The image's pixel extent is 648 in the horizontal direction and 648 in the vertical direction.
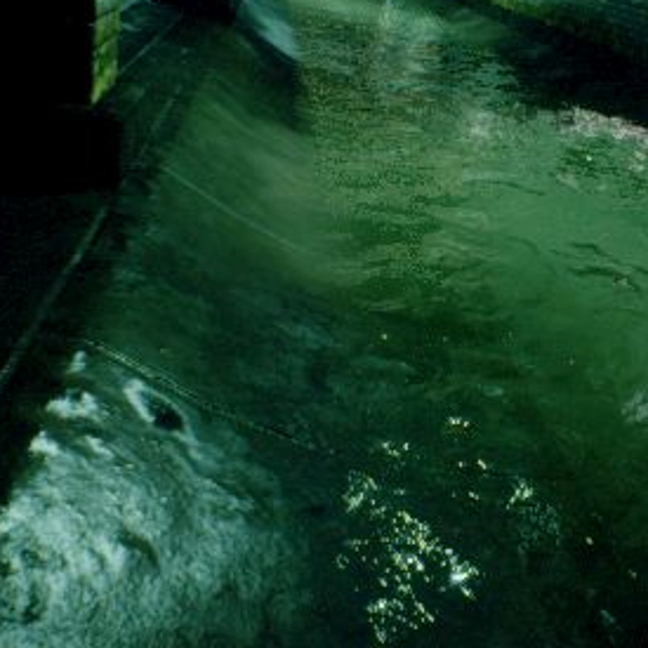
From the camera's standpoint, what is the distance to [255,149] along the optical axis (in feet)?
12.6

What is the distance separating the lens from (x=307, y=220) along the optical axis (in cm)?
334

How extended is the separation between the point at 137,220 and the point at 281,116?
2609mm

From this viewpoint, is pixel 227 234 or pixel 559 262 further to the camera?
pixel 559 262

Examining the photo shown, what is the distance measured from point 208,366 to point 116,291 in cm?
29

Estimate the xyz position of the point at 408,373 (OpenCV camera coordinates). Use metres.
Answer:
(0.28, 0.15, 2.41)

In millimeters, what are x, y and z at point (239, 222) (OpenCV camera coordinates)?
(-304, -393, 2907)

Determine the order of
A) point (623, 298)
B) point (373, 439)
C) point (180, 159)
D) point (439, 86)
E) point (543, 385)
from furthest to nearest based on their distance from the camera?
point (439, 86) > point (623, 298) > point (180, 159) > point (543, 385) > point (373, 439)

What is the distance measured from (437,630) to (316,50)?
7446 millimetres

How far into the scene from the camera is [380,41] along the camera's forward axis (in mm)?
10977

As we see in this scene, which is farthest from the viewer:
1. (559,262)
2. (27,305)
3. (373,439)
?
(559,262)

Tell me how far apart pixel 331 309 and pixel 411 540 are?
105 cm

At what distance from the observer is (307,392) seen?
2140mm

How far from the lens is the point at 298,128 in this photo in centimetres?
474

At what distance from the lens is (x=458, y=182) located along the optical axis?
4910 mm

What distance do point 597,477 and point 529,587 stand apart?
0.72 metres

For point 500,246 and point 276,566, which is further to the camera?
point 500,246

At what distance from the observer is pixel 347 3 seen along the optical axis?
15853 millimetres

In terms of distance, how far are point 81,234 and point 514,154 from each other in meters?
4.41

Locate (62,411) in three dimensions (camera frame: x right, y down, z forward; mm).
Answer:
(-471, 150, 1546)

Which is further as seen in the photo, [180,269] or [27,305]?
[180,269]

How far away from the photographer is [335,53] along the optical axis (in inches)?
326

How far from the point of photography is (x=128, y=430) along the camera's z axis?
5.33 feet
